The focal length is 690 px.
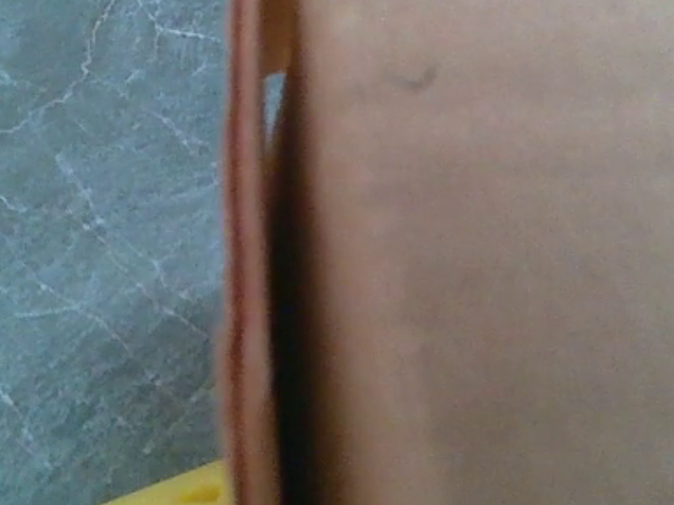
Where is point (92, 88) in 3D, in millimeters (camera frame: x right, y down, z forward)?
(-46, -31, 125)

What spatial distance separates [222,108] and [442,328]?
102 mm

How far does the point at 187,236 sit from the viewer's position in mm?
125

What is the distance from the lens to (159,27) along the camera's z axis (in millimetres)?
131

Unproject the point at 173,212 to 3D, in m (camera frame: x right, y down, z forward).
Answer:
(-0.030, -0.007, 0.125)

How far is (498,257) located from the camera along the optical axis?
40 millimetres

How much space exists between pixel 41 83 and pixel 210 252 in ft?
0.15

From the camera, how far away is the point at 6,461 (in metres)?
0.11

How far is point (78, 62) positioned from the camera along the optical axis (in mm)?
125

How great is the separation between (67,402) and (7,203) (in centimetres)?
3.6

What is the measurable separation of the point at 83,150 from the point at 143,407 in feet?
0.15

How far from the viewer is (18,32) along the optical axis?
122 mm

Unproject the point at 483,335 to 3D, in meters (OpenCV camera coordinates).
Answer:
(0.008, 0.004, 0.039)

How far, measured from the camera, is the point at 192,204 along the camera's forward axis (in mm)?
126

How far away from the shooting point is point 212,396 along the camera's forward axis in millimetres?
120

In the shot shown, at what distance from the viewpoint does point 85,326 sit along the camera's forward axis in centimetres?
11.7
